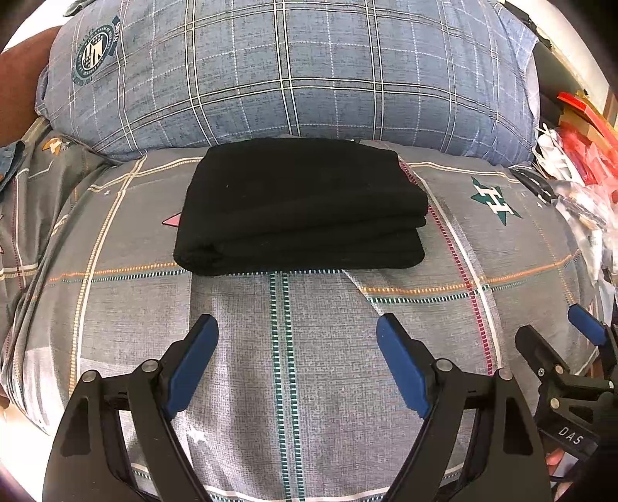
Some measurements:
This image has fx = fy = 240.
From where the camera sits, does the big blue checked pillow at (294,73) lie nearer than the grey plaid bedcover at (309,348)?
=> no
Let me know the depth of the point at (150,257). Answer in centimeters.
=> Looks like 21.1cm.
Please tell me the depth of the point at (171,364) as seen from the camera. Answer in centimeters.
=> Close to 6.9cm.
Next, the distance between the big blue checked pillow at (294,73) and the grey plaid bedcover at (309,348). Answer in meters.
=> Best guess: 0.387m.
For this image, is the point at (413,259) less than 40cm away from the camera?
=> yes
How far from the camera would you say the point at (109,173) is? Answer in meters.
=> Maybe 0.343m.
